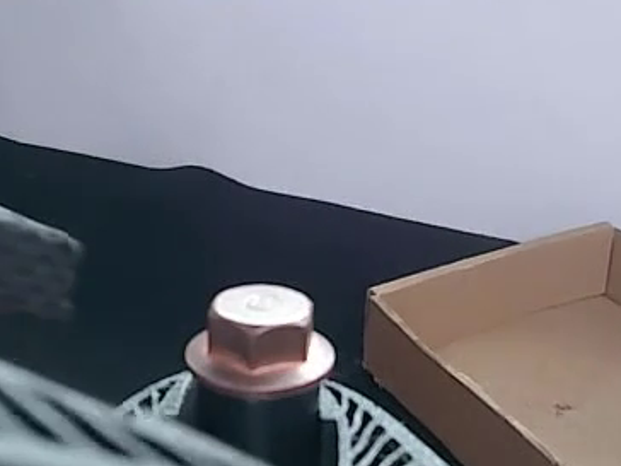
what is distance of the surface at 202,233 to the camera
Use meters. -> approximately 0.488 m
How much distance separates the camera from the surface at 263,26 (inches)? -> approximately 19.0 in
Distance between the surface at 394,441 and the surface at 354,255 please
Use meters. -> approximately 0.357 m
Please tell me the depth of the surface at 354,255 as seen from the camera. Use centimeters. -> approximately 46.8 cm
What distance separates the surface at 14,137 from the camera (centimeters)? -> approximately 59.3 cm
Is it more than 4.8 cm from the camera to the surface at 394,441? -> yes
